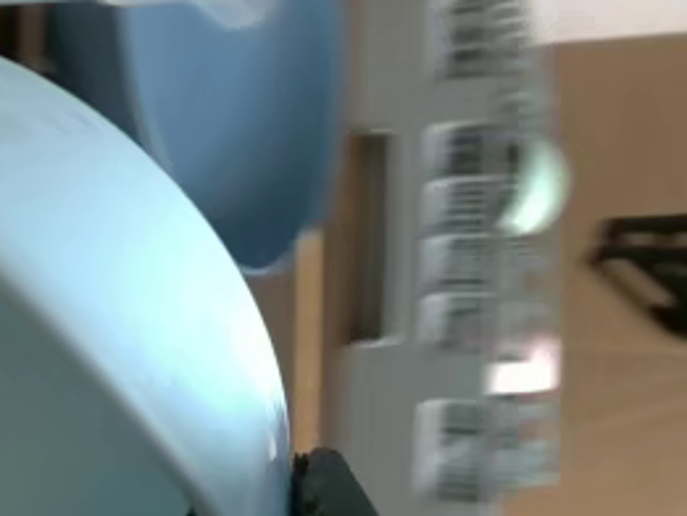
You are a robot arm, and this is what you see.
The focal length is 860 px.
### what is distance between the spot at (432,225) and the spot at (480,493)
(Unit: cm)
17.7 cm

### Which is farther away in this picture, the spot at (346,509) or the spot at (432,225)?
The spot at (432,225)

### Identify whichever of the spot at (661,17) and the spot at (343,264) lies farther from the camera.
The spot at (661,17)

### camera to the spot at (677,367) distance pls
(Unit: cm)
109.7 cm

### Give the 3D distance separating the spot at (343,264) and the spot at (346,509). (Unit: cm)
51.1 cm

